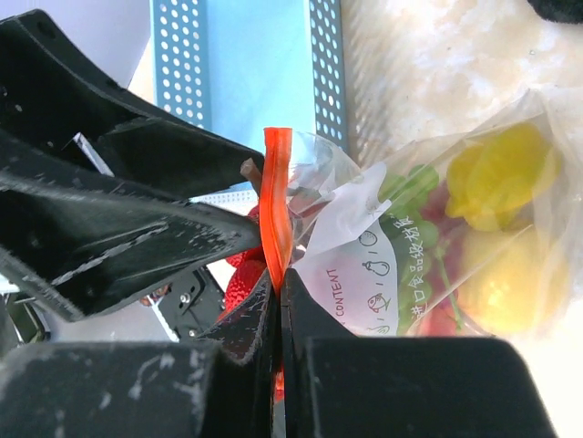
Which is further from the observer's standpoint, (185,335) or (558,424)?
(185,335)

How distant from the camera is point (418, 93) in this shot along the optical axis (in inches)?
12.82

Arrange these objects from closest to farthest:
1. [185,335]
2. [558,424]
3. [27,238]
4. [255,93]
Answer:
[27,238] < [558,424] < [255,93] < [185,335]

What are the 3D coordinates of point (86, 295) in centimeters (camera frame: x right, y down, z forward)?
(-8.4, 3.0, 14.4)

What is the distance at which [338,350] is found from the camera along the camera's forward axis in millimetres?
33

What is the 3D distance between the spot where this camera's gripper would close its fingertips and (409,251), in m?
0.07

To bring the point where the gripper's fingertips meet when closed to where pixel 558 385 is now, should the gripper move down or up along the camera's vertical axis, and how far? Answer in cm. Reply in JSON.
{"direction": "down", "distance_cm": 10.6}

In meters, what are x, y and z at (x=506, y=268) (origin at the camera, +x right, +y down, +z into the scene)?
(0.140, 0.030, 0.231)

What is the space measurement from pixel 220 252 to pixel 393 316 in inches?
3.27

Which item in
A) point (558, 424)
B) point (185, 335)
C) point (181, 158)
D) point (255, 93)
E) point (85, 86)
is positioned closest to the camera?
point (85, 86)

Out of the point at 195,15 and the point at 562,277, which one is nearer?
the point at 562,277

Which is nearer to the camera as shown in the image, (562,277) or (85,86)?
(85,86)

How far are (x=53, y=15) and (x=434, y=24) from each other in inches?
20.65

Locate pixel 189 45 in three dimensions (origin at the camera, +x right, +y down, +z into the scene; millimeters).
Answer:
(-127, -222, 445)

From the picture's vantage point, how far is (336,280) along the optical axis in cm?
15.5

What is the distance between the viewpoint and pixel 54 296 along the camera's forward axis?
0.13 metres

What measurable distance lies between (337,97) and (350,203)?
0.669ft

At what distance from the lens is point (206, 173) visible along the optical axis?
0.18 meters

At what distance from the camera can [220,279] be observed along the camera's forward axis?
47.3 cm

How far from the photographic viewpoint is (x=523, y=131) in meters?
0.27

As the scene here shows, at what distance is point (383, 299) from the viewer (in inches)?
6.36

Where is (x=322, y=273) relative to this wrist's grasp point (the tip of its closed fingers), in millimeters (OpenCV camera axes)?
(17, 2, 5)

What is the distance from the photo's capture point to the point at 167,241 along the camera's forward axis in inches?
5.37

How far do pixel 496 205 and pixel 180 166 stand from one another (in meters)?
0.20

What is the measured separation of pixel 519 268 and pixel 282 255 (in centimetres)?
18.4

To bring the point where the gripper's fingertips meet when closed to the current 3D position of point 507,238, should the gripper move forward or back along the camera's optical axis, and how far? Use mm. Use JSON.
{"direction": "forward", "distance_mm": 85}

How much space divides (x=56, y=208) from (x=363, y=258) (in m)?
0.12
